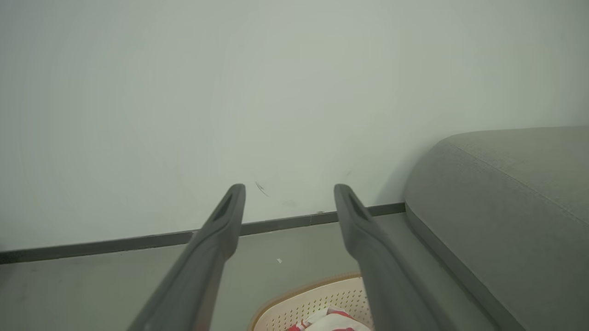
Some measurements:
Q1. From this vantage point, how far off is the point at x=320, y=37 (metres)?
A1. 0.465

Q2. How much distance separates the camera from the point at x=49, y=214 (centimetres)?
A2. 52.8

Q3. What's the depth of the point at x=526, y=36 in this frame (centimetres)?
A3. 54.9

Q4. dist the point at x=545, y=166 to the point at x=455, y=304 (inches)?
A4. 14.8

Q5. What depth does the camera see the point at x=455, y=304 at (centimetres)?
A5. 53.2

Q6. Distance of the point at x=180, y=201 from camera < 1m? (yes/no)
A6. Yes.

